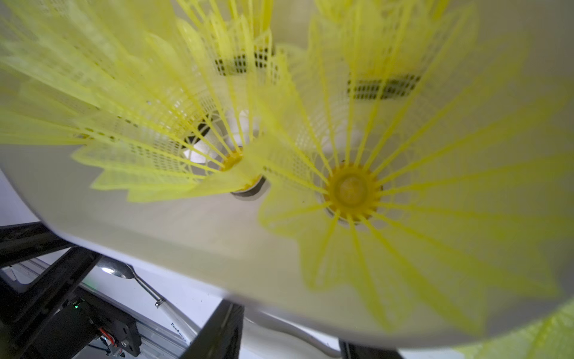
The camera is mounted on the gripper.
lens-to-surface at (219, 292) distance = 76 millimeters
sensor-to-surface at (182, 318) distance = 230 millimeters
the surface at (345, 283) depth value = 79 millimeters
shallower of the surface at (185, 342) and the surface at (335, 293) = the surface at (335, 293)
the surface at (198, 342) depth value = 65 millimeters
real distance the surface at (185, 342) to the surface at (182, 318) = 40 millimeters
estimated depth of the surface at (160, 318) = 250 millimeters
